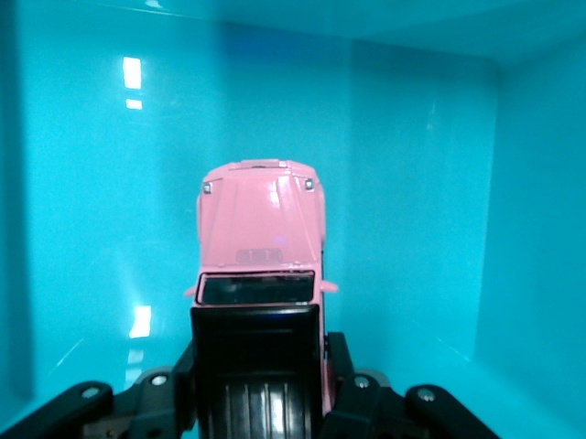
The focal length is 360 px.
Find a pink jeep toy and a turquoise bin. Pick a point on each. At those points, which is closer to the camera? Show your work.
Pink jeep toy: pixel (257, 311), depth ≈ 12.5 cm
Turquoise bin: pixel (434, 113), depth ≈ 24.4 cm
Compare the depths: 12.5 < 24.4
Closer: pink jeep toy
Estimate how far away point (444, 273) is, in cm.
26.1
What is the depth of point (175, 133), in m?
0.210
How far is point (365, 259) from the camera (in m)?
0.245
